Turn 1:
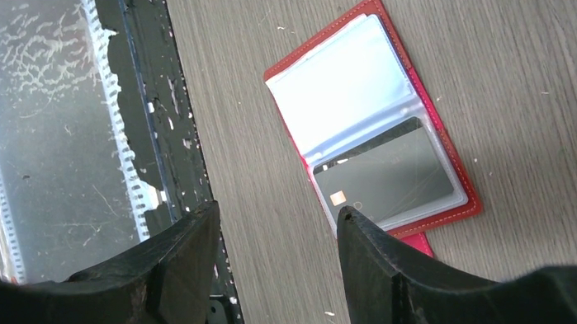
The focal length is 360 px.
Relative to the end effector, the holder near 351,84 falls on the right.
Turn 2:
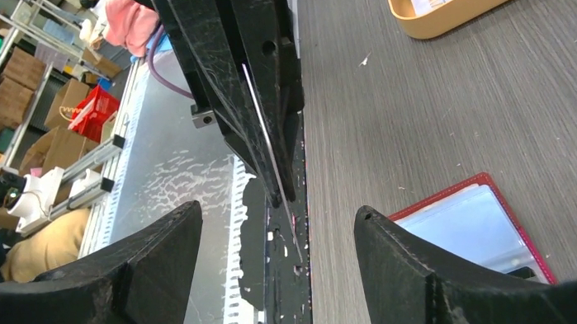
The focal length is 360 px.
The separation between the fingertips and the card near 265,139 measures 5.2cm.
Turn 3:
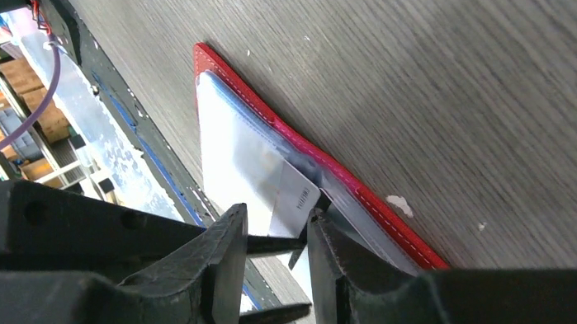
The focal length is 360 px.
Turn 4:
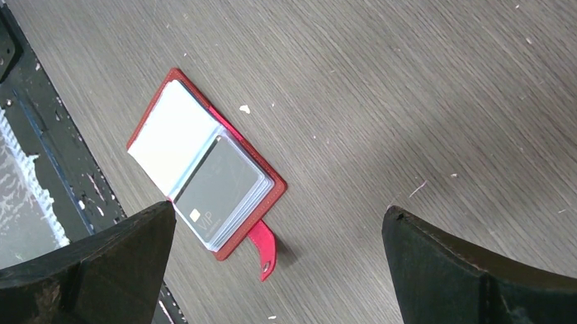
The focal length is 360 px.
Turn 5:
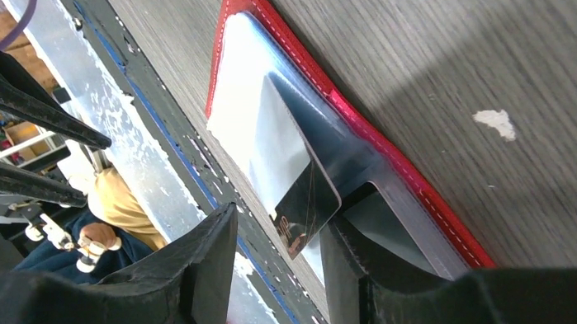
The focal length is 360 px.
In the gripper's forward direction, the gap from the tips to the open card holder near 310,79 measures 1.9cm.
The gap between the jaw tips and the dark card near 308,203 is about 1.7cm.
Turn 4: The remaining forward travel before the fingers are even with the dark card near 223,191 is 10.2cm.
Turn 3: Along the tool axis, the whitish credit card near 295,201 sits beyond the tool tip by 0.7cm.
